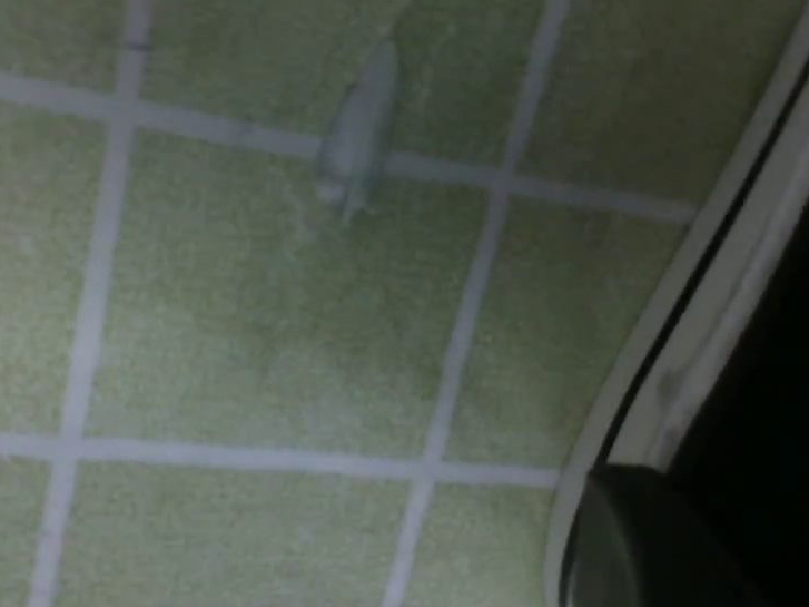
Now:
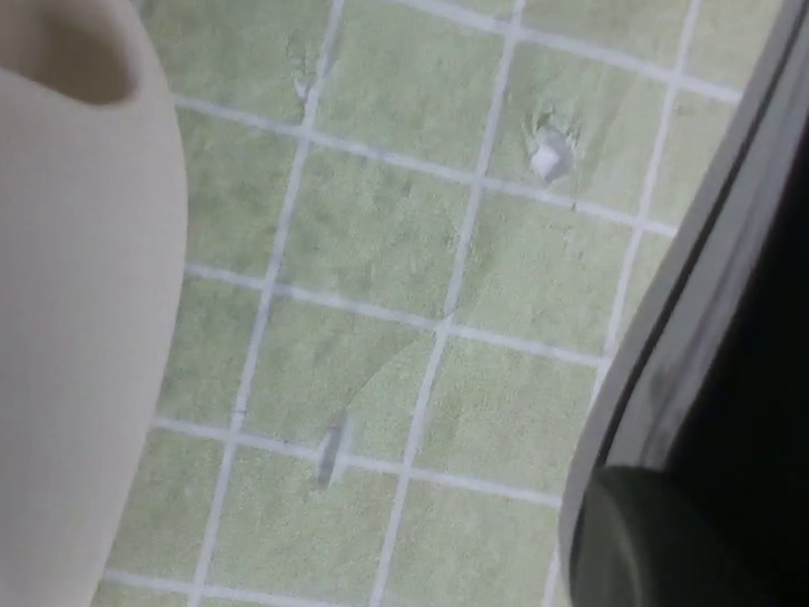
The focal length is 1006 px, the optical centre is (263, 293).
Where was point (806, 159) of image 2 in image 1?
moved
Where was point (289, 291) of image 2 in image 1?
out of view
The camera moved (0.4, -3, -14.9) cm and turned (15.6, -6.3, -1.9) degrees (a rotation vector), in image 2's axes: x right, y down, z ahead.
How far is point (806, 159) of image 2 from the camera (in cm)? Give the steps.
Same point in image 1: it moved, so can't triangulate
Depth by eye ~ 10.3 cm
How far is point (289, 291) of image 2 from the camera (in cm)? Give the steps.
Same point in image 1: out of view, so can't triangulate
Depth by eye ~ 26.4 cm
